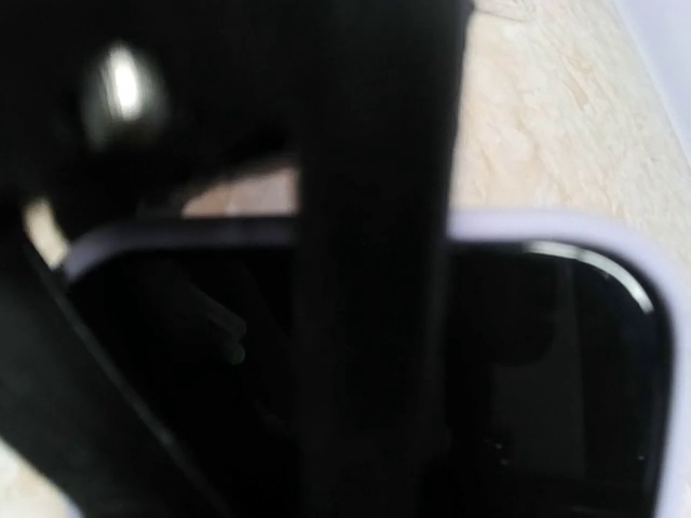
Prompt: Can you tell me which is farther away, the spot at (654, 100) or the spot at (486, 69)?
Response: the spot at (654, 100)

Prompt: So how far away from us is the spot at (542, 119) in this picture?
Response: 0.374 m

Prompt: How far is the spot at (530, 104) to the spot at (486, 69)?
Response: 0.044 m

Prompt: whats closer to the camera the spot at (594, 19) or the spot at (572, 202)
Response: the spot at (572, 202)

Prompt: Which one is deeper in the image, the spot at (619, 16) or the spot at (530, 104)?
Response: the spot at (619, 16)

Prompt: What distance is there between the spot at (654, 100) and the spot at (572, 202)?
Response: 0.269 m

